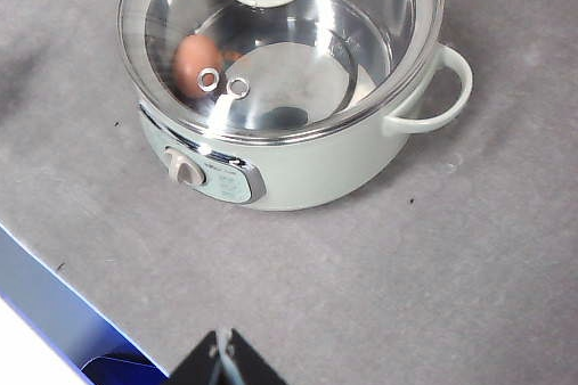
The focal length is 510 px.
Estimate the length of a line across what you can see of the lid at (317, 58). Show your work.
True size: about 21.8 cm
Endpoints: (125, 58), (428, 58)
Size in pixels = 428 - 125 = 303 px
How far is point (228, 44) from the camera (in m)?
0.493
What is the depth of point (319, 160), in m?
0.370
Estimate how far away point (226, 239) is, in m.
0.474
